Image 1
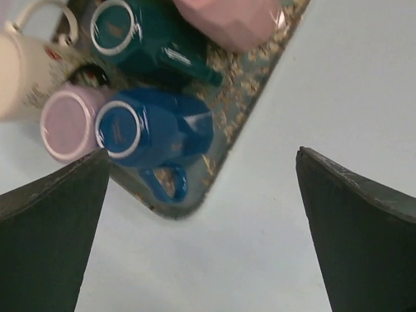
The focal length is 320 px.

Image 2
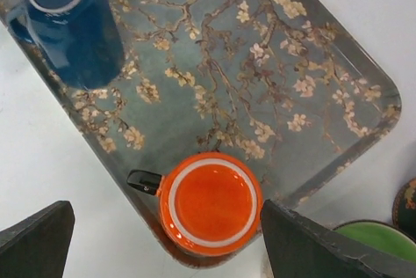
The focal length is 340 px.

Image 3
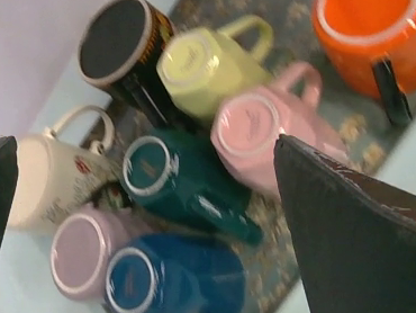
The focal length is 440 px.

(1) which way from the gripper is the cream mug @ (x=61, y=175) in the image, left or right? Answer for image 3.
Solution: left
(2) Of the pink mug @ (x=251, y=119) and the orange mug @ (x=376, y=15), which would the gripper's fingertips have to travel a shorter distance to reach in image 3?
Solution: the pink mug
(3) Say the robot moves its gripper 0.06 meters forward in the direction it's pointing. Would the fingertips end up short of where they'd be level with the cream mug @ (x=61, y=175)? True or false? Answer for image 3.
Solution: true
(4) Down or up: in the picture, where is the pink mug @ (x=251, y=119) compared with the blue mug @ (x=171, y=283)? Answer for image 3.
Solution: up
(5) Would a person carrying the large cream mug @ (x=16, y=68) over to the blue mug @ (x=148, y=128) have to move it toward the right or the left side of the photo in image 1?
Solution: right
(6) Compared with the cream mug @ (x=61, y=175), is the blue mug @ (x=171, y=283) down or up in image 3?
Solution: down
